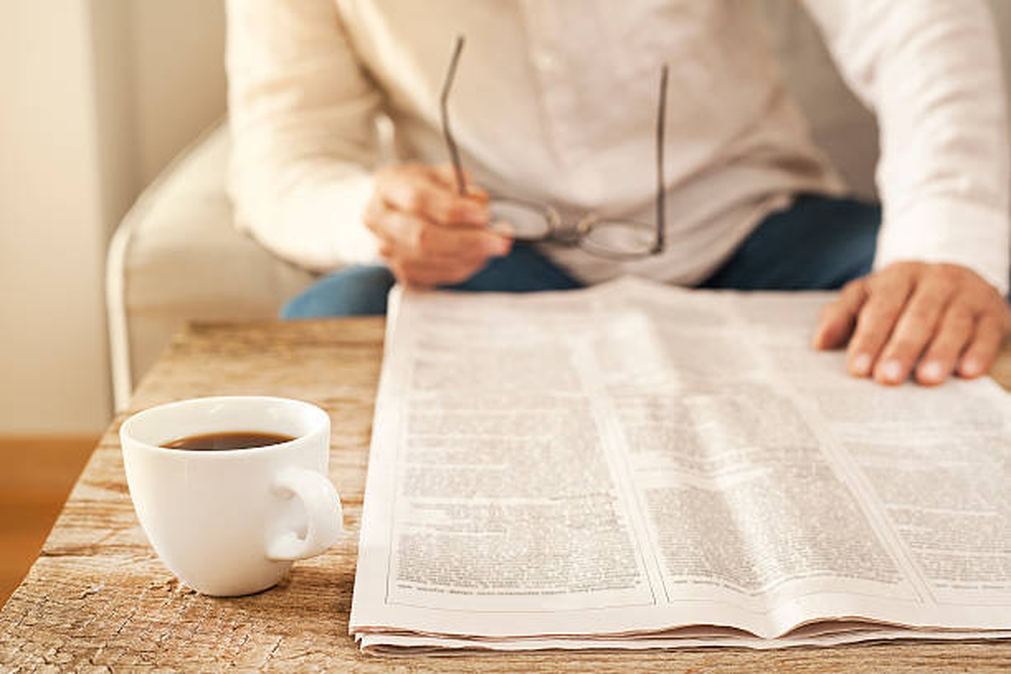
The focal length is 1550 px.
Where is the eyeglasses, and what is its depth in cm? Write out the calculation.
Pixel: (550, 218)
Opposite edges: (443, 136), (663, 242)
Apparent span = sqrt((663 - 443)^2 + (242 - 136)^2) = 244 px
Physical span ≈ 16.9 cm
Depth = focal length * physical span / apparent span = 1550 * 16.9 / 244 = 107.4 cm
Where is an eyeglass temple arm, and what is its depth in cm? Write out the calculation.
Pixel: (661, 166)
Opposite edges: (659, 251), (664, 63)
Apparent span = sqrt((664 - 659)^2 + (251 - 63)^2) = 188 px
Physical span ≈ 12.1 cm
Depth = focal length * physical span / apparent span = 1550 * 12.1 / 188 = 99.8 cm
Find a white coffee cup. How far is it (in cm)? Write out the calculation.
Pixel: (232, 491)
Opposite edges: (124, 463), (341, 519)
Apparent span = sqrt((341 - 124)^2 + (519 - 463)^2) = 224 px
Physical span ≈ 9.2 cm
Depth = focal length * physical span / apparent span = 1550 * 9.2 / 224 = 63.7 cm
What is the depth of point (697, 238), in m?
1.14
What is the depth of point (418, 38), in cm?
109.8
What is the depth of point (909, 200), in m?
1.01
